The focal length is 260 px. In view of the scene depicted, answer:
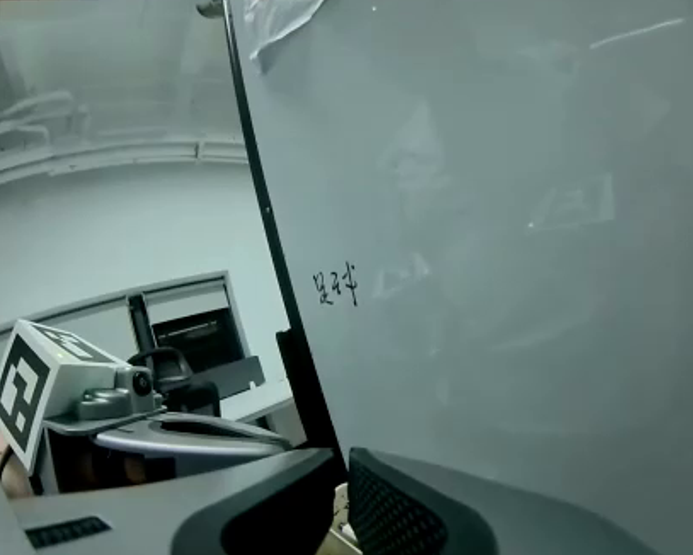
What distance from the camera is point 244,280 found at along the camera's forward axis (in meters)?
2.292

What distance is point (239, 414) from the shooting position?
1368 millimetres

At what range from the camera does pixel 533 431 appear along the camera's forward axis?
91 mm

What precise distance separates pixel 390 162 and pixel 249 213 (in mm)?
2608

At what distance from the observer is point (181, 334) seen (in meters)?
1.926

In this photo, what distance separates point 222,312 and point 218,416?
4.150 ft

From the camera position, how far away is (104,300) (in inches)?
61.89

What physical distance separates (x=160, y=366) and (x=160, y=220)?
5.056 feet

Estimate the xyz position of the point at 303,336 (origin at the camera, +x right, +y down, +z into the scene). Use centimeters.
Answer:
(-3.9, 5.3, 22.7)

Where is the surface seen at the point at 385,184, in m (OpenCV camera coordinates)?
(0.022, -0.053, 0.144)

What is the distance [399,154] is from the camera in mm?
134

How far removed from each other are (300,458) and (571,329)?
12.2 cm

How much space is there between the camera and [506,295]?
0.334 ft

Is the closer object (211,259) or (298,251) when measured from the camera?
(298,251)

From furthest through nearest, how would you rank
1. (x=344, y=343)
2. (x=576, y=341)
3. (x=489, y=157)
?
(x=344, y=343) > (x=489, y=157) > (x=576, y=341)

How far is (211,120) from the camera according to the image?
2415 millimetres

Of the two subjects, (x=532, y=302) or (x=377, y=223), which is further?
(x=377, y=223)

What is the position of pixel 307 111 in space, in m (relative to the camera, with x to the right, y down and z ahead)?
(-0.029, -0.128, 0.184)

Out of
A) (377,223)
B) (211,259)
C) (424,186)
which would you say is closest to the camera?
(424,186)

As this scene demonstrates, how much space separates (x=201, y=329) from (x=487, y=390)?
2.384 m

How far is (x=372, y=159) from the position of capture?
0.148 metres

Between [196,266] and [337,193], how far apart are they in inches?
90.39

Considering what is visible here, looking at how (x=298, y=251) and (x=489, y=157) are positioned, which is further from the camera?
(x=298, y=251)
